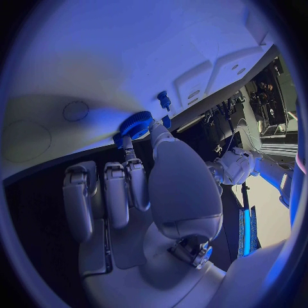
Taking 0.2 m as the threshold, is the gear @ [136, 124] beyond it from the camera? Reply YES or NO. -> NO
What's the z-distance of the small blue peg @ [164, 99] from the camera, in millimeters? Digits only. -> 104
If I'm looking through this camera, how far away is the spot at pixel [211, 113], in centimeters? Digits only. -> 103.1
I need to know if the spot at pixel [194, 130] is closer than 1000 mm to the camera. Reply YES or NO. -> NO
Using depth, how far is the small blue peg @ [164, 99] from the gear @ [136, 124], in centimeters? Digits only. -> 5.1
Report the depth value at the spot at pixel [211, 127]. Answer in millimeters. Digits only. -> 1855
